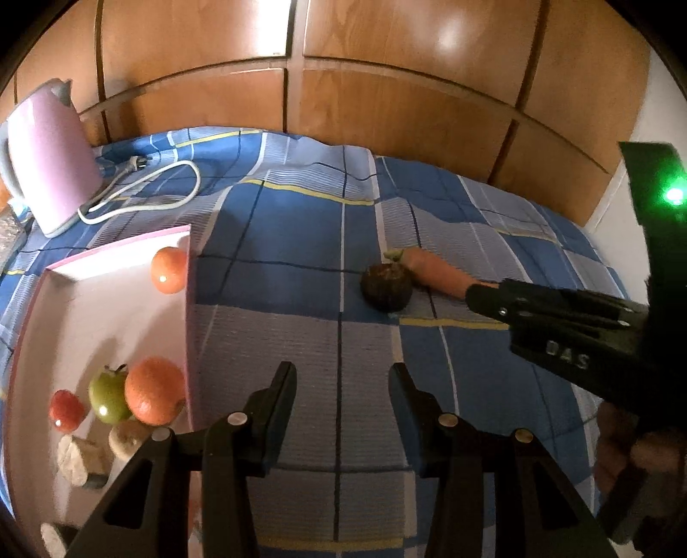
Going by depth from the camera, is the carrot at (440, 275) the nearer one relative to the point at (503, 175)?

Yes

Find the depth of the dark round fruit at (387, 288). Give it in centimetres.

19.1 centimetres

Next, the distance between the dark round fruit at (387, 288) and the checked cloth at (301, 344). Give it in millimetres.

73 millimetres

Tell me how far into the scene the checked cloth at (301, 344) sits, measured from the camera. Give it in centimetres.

17.3 centimetres

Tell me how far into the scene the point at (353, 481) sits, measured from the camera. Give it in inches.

4.7 inches

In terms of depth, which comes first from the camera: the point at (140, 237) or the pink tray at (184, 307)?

The pink tray at (184, 307)

